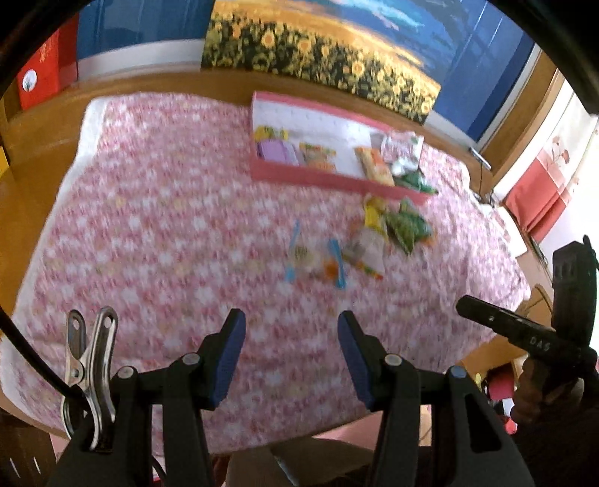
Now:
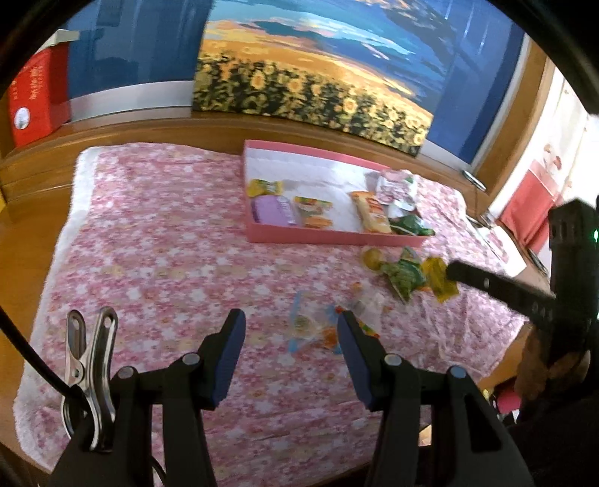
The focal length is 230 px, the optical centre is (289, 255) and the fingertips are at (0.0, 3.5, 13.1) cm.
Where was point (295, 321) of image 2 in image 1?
[295, 251]
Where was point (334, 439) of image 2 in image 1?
[332, 377]
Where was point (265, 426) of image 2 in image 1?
[259, 353]
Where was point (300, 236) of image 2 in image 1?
[303, 177]
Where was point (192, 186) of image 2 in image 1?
[199, 131]
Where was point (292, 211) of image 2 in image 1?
[297, 155]
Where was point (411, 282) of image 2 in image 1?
[414, 234]
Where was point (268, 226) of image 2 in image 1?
[272, 163]
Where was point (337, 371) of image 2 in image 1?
[337, 305]
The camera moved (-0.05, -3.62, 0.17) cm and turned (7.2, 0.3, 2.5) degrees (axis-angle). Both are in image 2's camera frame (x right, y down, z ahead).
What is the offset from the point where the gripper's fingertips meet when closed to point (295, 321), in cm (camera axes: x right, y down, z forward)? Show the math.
Match in image 1: (295, 251)
Lens distortion: small
Corrected for the turn = (295, 251) rotated by (-7.2, -0.3, -2.5) degrees = (294, 280)
Shift in y = 280 − 321 = -41 px
Pixels from centre = 280 − 255 = 25 px
Depth = (focal length × move down − pixels from centre × move ahead) ÷ shift = (230 × (-3.62) − 25 × 0.17) ÷ (-41) = (-832.6 − 4.25) ÷ (-41) = -836.85 ÷ (-41) = 20.4 cm
Right of the camera = (x − centre x) × depth ÷ focal length = (295 − 289) × 20.4 ÷ 230 = 0.5 cm
Down from the camera = (y − centre y) × depth ÷ focal length = (321 − 255) × 20.4 ÷ 230 = 5.9 cm
Offset = (right, down, depth) − fingertips = (0.5, 5.9, 20.4) − (0.0, 3.5, 13.1) = (0.5, 2.4, 7.3) cm
Between the fingers? no
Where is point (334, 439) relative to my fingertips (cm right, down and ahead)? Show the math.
Match in image 1: (332, 377)
Lens distortion: too large to triangulate
Depth by eye ≈ 12.7 cm
Right of the camera ≈ 3.3 cm
Down from the camera ≈ 13.6 cm
Offset = (right, down, depth) − fingertips = (3.3, 13.6, 12.7) − (0.0, 3.5, 13.1) = (3.3, 10.1, -0.4) cm
Between the fingers? no
